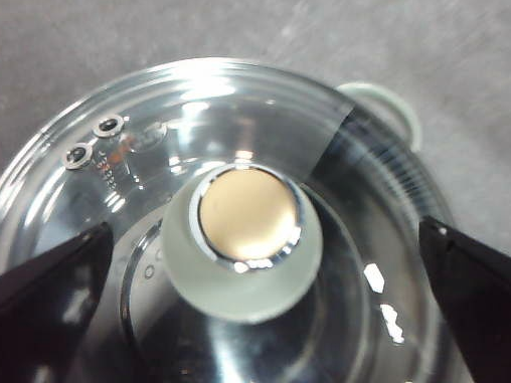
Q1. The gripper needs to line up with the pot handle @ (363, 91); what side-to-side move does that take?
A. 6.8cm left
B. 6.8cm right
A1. B.

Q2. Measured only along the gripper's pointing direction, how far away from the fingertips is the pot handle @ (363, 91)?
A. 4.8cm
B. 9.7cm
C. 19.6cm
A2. C.

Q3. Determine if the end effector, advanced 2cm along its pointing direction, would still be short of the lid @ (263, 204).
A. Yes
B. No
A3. A.

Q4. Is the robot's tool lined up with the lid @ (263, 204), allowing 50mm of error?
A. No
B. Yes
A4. B.

